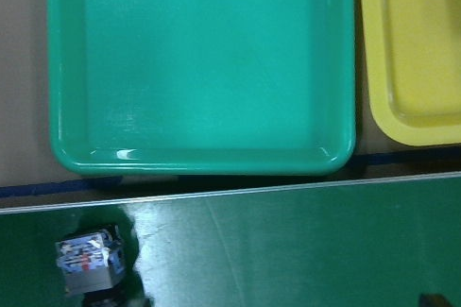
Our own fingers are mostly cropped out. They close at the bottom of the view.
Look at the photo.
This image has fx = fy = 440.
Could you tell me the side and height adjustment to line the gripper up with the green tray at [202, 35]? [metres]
Shift it 0.053 m left and 0.130 m up.
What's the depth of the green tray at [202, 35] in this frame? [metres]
Approximately 0.379 m.
